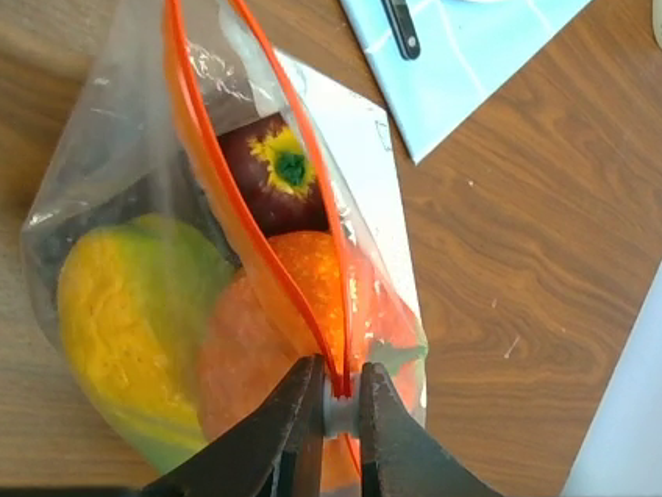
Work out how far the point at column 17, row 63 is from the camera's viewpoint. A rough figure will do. 0.28 meters.
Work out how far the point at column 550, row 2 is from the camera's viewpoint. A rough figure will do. 0.46 meters.
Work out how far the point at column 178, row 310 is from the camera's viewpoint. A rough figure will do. 0.19 meters.
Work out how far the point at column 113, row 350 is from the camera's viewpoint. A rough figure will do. 0.20 meters.
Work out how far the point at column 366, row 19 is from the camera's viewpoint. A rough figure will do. 0.37 meters.
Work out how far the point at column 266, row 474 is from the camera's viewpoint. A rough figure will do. 0.08 meters.
